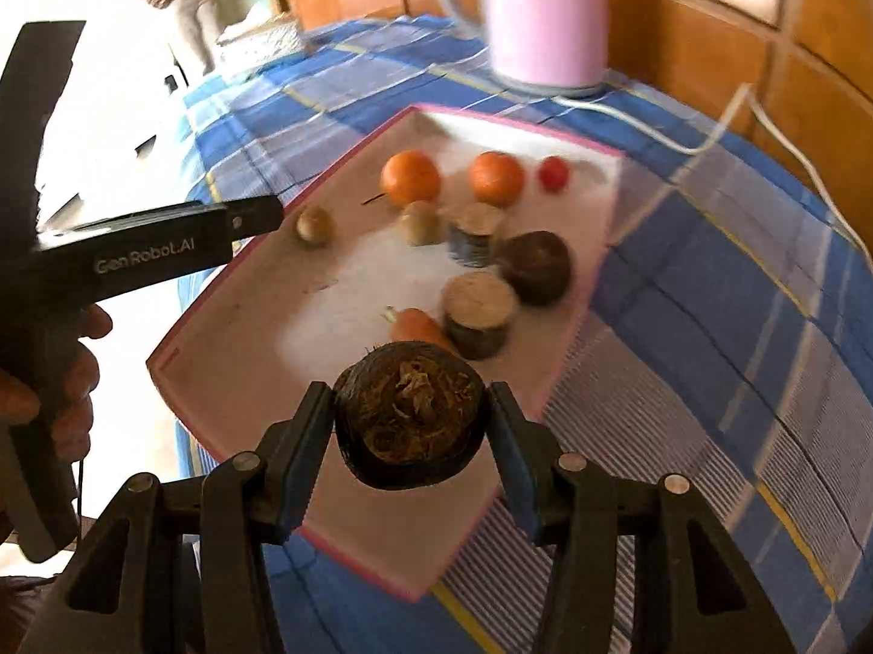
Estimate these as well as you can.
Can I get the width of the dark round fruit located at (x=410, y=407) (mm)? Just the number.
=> 44
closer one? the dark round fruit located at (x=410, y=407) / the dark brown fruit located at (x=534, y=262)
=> dark round fruit
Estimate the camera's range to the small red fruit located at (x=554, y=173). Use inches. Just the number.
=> 9.3
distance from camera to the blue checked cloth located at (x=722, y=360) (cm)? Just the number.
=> 16.1
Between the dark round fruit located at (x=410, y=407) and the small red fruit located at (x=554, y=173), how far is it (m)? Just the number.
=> 0.205
